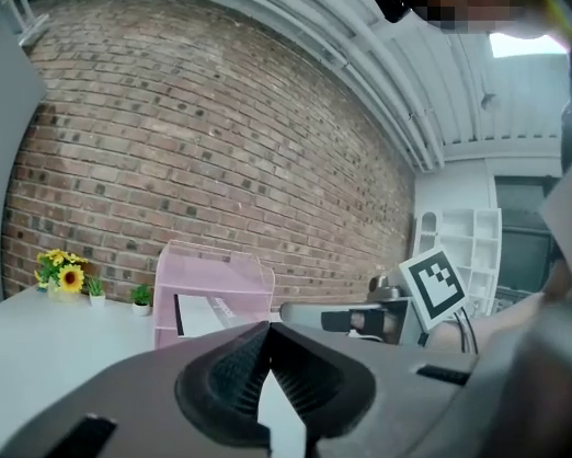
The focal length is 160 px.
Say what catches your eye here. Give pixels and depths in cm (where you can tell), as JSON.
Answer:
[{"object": "notebook", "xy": [199, 315], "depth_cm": 28.6}, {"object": "organizer", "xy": [231, 277]}]

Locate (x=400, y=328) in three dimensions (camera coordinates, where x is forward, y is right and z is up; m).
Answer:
(0.118, 0.103, -0.084)

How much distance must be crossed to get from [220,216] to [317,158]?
2.121 feet

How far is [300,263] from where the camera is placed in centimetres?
88.1

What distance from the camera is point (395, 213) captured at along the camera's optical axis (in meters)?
1.62

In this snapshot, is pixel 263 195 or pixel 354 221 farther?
pixel 354 221

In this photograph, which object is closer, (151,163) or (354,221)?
(151,163)

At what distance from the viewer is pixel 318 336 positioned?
0.257ft

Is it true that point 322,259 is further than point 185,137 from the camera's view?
Yes

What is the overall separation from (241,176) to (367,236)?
1.07 metres

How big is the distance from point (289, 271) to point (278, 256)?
0.11m

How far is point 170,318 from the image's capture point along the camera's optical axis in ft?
0.72

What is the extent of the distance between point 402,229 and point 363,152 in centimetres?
111.9

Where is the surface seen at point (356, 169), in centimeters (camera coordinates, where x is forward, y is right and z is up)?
(117.6, 52.5, 44.4)

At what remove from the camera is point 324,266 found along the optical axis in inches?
39.21

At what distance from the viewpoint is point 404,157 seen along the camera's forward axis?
190.5 cm

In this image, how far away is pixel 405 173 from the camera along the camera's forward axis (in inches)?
74.42

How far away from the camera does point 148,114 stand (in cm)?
44.2
